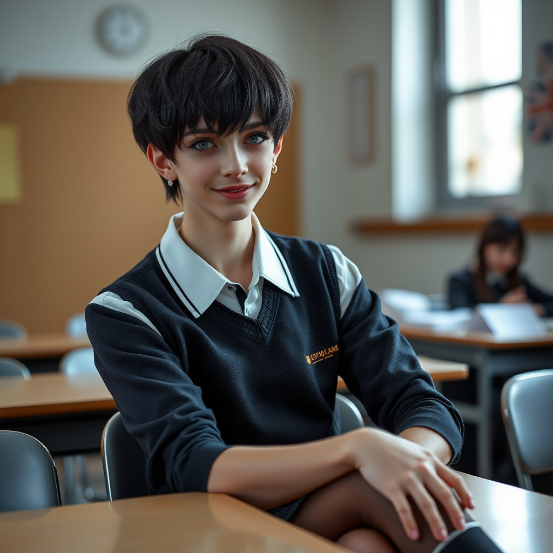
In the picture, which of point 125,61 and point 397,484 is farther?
point 125,61

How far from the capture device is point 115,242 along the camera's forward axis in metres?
5.00

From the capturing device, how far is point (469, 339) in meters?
2.66

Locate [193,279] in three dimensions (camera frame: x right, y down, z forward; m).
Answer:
(-0.13, 0.00, 1.19)

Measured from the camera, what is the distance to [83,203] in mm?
4938

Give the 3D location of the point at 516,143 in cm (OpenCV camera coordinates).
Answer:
(143, -79, 439)

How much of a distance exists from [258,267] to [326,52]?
15.2ft

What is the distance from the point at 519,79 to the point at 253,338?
3.66 meters

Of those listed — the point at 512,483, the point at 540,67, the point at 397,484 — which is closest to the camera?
the point at 397,484

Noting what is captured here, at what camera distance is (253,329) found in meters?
1.19

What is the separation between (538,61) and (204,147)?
3.49 meters

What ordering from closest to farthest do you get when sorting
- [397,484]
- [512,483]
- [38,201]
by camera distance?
[397,484] < [512,483] < [38,201]

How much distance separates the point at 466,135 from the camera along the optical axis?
4824 mm

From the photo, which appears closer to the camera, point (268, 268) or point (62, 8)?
point (268, 268)

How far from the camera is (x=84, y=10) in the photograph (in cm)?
488

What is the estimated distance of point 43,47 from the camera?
15.7ft

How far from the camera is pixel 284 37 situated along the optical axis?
541cm

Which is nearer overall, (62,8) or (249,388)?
(249,388)

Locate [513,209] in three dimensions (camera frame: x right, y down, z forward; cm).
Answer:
(140, -40, 434)

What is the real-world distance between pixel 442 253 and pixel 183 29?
235 cm

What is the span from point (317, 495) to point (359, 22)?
483cm

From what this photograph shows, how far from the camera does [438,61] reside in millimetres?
5004

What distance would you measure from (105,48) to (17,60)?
1.87ft
